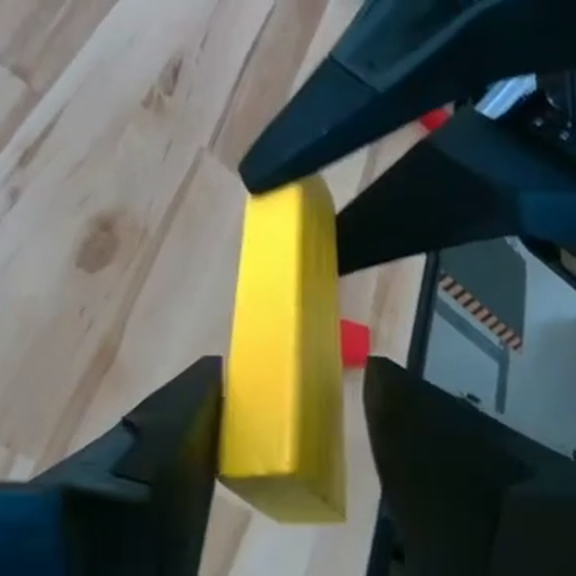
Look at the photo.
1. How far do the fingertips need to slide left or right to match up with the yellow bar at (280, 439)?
left 0.2 inches
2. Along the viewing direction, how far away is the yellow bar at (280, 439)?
3.4 inches
